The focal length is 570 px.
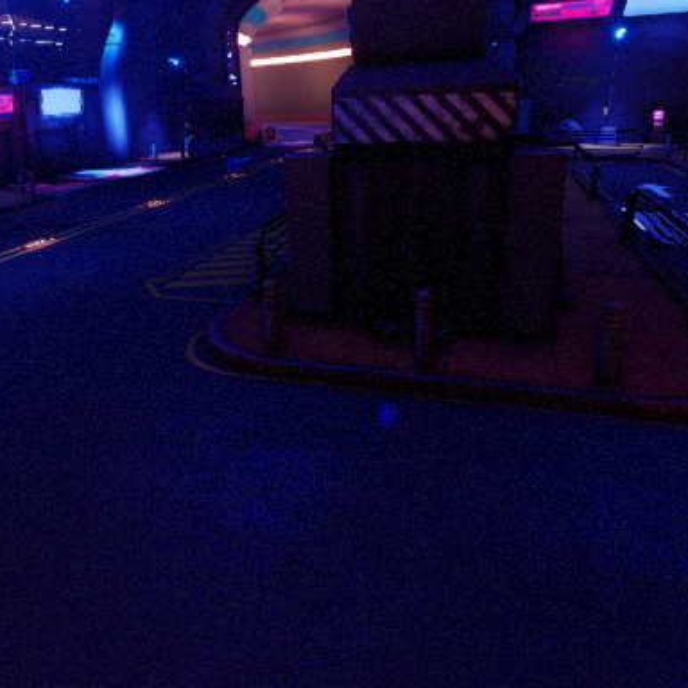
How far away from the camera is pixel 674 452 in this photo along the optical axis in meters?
6.60

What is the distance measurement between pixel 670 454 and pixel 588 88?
3290 cm

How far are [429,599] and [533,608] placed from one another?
774mm

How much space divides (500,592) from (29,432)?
5.52 metres

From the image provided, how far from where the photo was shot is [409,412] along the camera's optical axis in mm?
7321

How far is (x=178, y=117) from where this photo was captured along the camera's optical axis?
125 feet

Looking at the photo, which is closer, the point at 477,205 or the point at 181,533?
the point at 181,533

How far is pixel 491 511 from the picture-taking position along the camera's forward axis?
5.75 metres

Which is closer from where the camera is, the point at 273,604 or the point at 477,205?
the point at 273,604

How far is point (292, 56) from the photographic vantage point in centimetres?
7101

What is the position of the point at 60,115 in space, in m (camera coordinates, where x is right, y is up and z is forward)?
(-16.04, 12.88, 29.76)

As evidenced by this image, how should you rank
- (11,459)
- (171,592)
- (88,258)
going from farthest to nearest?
(88,258) → (11,459) → (171,592)

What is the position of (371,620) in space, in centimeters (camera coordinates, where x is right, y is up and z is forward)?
(18, -205, 466)

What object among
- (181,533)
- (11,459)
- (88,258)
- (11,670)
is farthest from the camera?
(88,258)

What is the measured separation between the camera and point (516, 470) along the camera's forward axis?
6.31m

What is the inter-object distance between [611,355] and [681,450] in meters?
1.24

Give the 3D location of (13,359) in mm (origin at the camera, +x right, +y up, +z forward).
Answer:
(-5248, -218, 8776)

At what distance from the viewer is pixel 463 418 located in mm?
7208

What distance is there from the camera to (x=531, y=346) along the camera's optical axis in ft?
28.1

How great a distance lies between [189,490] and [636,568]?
13.3 ft

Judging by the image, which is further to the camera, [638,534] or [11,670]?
[638,534]

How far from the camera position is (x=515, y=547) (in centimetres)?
535

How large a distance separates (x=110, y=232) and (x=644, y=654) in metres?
16.4
